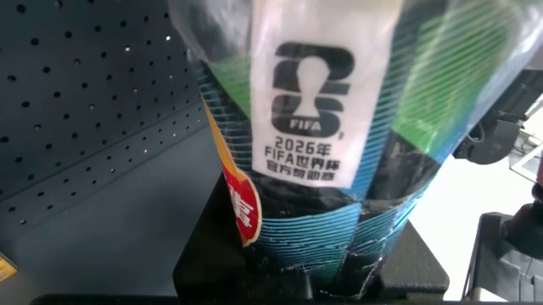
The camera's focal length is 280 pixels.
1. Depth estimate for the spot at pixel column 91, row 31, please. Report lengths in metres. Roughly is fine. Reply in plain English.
The camera is separated from the spot at pixel column 91, row 31 by 0.24 m.
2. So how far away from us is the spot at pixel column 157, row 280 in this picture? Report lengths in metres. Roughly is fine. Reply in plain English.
Seen from the camera, the spot at pixel column 157, row 280 lies at a depth of 0.28 m.
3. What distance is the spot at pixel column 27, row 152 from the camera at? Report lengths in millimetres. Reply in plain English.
In camera coordinates, the spot at pixel column 27, row 152 has a depth of 250 mm.
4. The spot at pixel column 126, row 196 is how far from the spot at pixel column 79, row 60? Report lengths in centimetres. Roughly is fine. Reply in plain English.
The spot at pixel column 79, row 60 and the spot at pixel column 126, row 196 sit about 17 cm from each other.
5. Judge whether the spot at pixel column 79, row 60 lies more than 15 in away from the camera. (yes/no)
no
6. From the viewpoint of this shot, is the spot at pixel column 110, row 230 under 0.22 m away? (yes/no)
no
